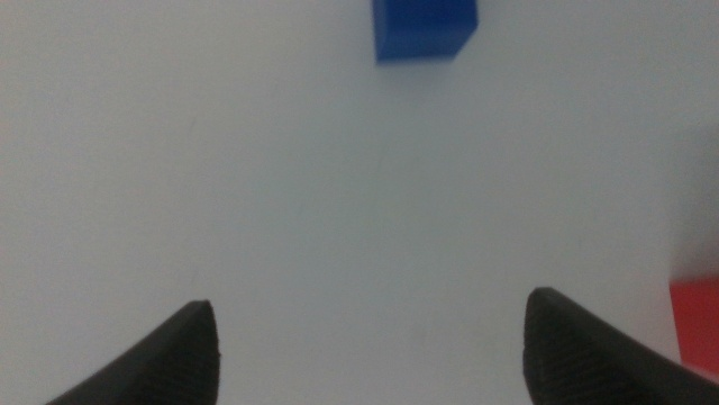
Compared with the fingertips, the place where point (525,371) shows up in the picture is lower.
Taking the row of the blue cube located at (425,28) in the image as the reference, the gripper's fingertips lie below it.
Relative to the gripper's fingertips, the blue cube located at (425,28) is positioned 32 millimeters to the right, 56 millimeters up and 196 millimeters forward.
